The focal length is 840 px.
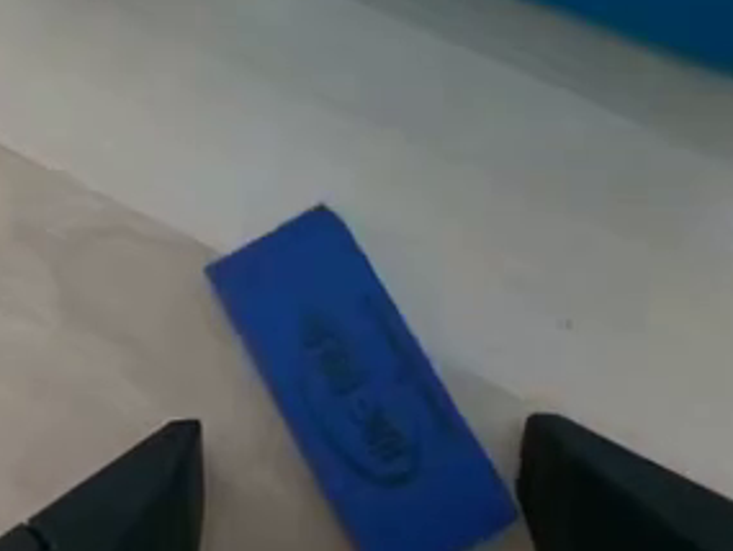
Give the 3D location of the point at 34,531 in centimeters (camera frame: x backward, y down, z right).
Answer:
(-6.9, 2.2, -2.9)

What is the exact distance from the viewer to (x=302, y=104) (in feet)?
0.393

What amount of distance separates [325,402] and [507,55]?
0.191 feet

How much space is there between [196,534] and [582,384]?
5.2 cm

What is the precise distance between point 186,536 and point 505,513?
39mm

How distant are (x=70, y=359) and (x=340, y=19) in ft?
0.207

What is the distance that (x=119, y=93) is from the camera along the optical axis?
0.119 meters

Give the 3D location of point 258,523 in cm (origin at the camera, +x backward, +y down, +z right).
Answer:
(-10.1, 3.1, -1.4)

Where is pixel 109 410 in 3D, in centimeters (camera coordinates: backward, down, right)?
(-10.4, 1.7, -3.3)

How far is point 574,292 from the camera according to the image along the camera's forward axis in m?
0.114

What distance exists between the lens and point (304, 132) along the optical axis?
119mm

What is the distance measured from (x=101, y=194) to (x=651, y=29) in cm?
8.2

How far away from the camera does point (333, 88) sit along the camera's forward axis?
121mm

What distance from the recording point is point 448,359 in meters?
0.109

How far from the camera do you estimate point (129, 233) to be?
0.367 ft

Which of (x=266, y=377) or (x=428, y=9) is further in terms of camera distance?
(x=428, y=9)

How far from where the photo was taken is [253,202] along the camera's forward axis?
0.376ft

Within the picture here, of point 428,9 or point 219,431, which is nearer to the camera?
point 219,431

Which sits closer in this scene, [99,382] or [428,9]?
[99,382]

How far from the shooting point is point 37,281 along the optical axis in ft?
0.357
